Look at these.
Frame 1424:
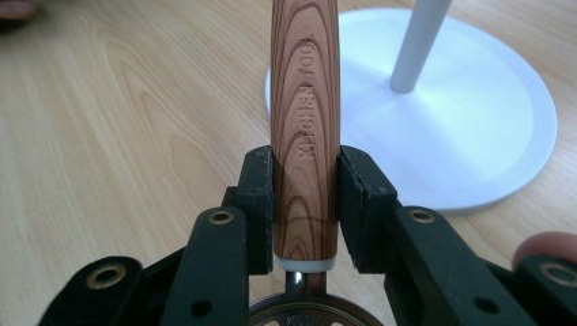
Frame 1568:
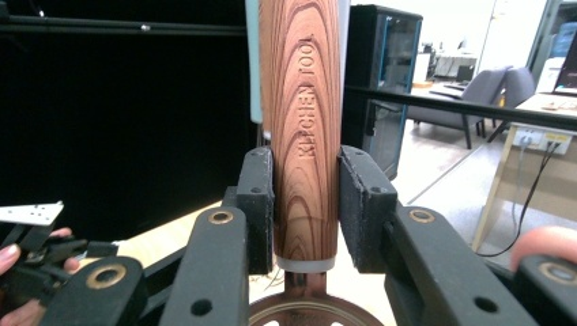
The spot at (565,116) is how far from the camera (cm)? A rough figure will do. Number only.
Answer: 84
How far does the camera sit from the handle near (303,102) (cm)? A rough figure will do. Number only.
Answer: 9
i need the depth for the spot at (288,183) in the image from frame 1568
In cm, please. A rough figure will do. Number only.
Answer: 10
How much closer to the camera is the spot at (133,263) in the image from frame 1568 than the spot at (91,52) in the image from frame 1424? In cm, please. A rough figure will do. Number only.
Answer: 22
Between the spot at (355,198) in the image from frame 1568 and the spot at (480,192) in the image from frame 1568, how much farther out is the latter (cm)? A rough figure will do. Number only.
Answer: 202
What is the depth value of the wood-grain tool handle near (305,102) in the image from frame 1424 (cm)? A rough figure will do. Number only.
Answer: 9
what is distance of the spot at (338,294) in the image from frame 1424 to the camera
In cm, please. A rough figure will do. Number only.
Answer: 16
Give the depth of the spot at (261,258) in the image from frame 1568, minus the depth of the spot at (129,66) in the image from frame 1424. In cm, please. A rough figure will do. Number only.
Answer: -18
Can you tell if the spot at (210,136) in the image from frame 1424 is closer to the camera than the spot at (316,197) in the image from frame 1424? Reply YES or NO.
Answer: NO
